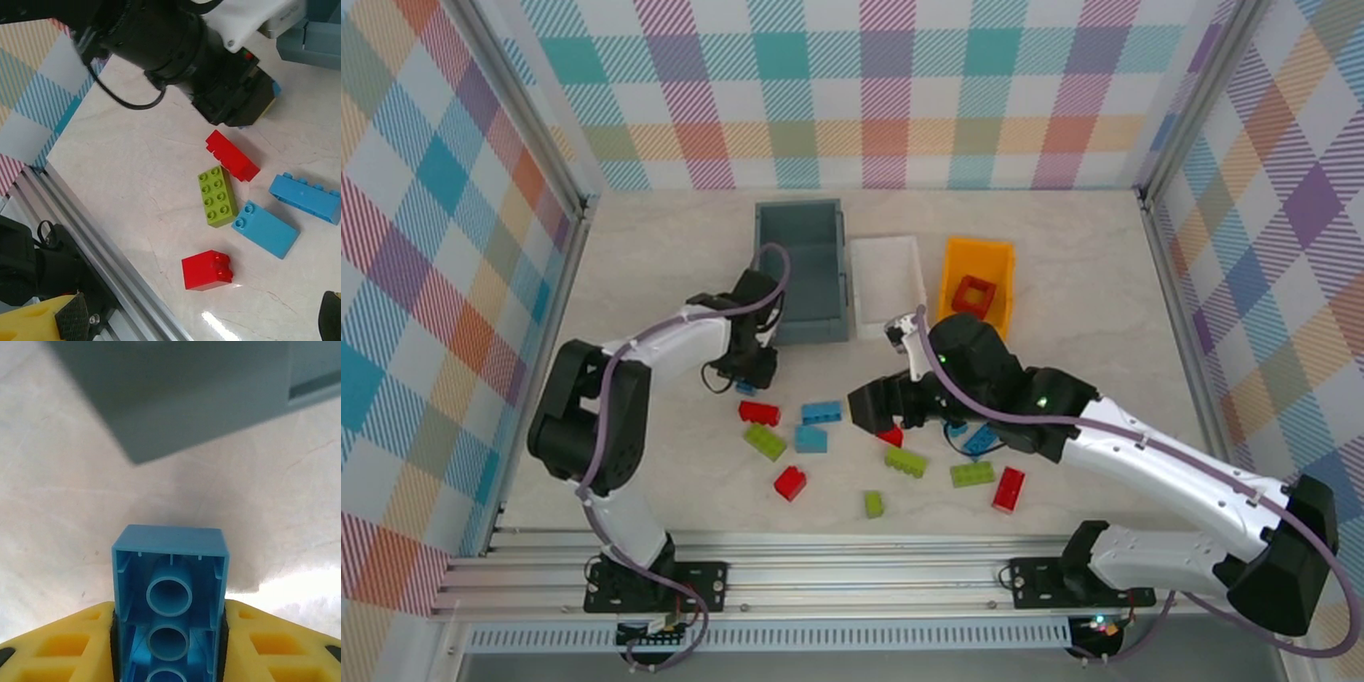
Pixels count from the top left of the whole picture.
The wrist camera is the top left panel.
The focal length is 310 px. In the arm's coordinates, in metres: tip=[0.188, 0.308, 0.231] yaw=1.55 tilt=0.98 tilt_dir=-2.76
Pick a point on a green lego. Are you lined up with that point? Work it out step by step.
Green lego: pixel (218, 195)
Going straight down, the gripper lands at: (333, 320)
Offset right in the image: about -0.095 m
Offset up in the image: about 0.129 m
Image right, in the arm's axes = (cos(yaw), sin(yaw)) = (cos(1.55), sin(1.55)) = (0.021, 1.000)
Image up, in the arm's axes = (-sin(yaw), cos(yaw)) = (-1.000, 0.021)
Move = offset right * image right + offset up * image up = -0.095 * (0.021, 1.000) + 0.129 * (-1.000, 0.021) = (-0.131, -0.092) m
Target = tip + move = (0.188, 0.308) + (-0.131, -0.092) = (0.057, 0.216) m
Length of the move = sqrt((-0.131)^2 + (-0.092)^2) = 0.160 m
Lined up (within 0.02 m)? 0.160 >= 0.02, so no
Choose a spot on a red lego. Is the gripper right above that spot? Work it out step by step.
Red lego: pixel (207, 270)
Going straight down, the gripper lands at: (333, 320)
Offset right in the image: about -0.106 m
Offset up in the image: about 0.049 m
Image right, in the arm's axes = (cos(yaw), sin(yaw)) = (cos(1.55), sin(1.55)) = (0.021, 1.000)
Image up, in the arm's axes = (-sin(yaw), cos(yaw)) = (-1.000, 0.021)
Move = offset right * image right + offset up * image up = -0.106 * (0.021, 1.000) + 0.049 * (-1.000, 0.021) = (-0.051, -0.105) m
Target = tip + move = (0.188, 0.308) + (-0.051, -0.105) = (0.137, 0.203) m
Length of the move = sqrt((-0.051)^2 + (-0.105)^2) = 0.117 m
Lined up (within 0.02 m)? 0.117 >= 0.02, so no
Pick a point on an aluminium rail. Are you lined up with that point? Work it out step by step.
Aluminium rail: pixel (131, 294)
Going straight down, the gripper lands at: (333, 320)
Offset right in the image: about -0.238 m
Offset up in the image: about 0.035 m
Image right, in the arm's axes = (cos(yaw), sin(yaw)) = (cos(1.55), sin(1.55)) = (0.021, 1.000)
Image up, in the arm's axes = (-sin(yaw), cos(yaw)) = (-1.000, 0.021)
Move = offset right * image right + offset up * image up = -0.238 * (0.021, 1.000) + 0.035 * (-1.000, 0.021) = (-0.040, -0.237) m
Target = tip + move = (0.188, 0.308) + (-0.040, -0.237) = (0.148, 0.071) m
Length of the move = sqrt((-0.040)^2 + (-0.237)^2) = 0.240 m
Lined up (within 0.02 m)? 0.240 >= 0.02, so no
